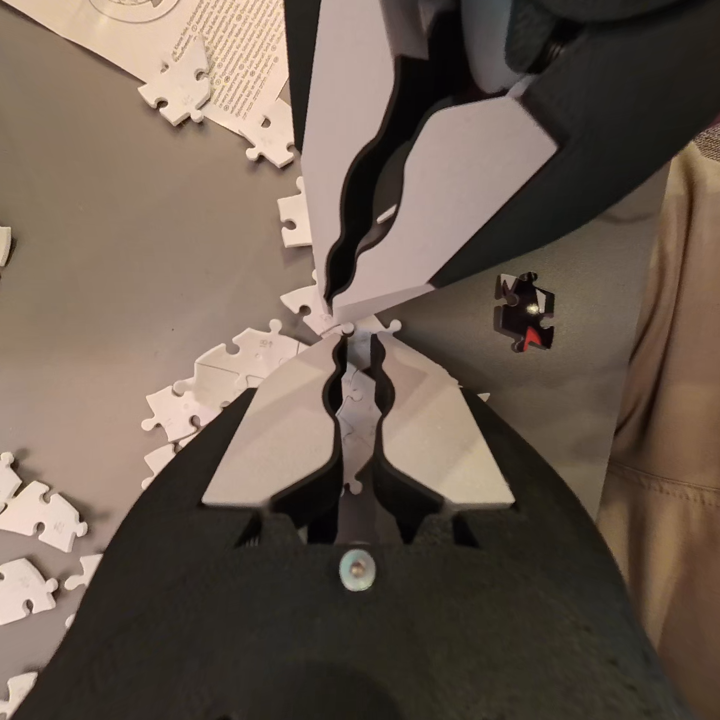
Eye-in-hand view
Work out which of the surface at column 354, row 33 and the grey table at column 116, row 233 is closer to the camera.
The surface at column 354, row 33, by the look of it.

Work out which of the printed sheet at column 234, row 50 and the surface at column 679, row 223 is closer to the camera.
The printed sheet at column 234, row 50, by the look of it.

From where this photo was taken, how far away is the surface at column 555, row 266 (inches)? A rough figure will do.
Approximately 6 in.

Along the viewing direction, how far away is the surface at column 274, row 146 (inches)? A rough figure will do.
Roughly 6 in from the viewpoint.

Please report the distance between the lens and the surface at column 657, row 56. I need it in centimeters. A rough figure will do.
4 cm.

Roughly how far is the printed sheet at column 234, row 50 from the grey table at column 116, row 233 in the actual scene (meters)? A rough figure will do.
About 0.11 m apart.

